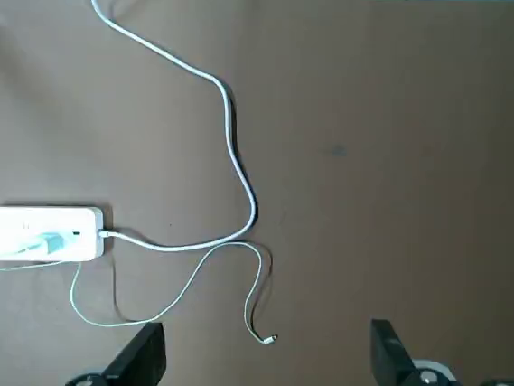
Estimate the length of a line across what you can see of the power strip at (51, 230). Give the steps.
Real size: about 9.0 cm
Opposite edges: (51, 261), (52, 207)
Apparent size = sqrt((52 - 51)^2 + (261 - 207)^2) = 54 px
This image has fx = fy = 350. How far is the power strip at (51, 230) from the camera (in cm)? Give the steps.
Distance = focal length * real size / apparent size = 350 * 9.0 / 54 = 58.3 cm
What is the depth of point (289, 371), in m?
0.630
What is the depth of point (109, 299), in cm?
60.7
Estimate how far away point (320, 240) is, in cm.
61.7
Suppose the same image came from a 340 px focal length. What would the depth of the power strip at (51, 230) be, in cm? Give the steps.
Distance = focal length * real size / apparent size = 340 * 9.0 / 54 = 56.7 cm
